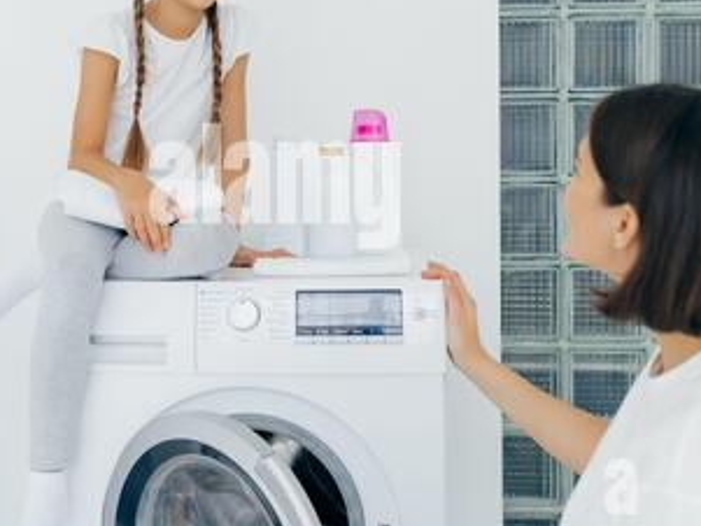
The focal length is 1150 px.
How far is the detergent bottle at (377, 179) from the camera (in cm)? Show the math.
Edges: (375, 108), (375, 252)
True size ≈ 21.2 cm
Size in the image = 252 - 108 = 144 px
Distance = focal length · true size / size in the image = 1150 · 21.2 / 144 = 169.3 cm
